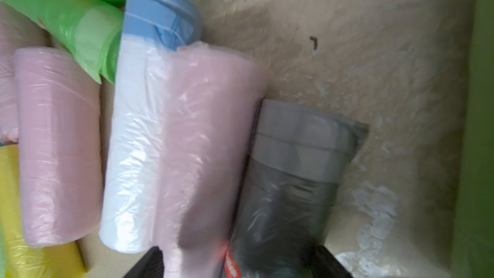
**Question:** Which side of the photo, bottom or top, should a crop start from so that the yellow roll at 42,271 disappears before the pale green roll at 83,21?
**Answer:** Bottom

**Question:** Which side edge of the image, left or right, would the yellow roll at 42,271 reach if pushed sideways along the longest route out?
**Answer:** Right

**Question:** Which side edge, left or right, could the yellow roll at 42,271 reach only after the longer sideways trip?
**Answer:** Right

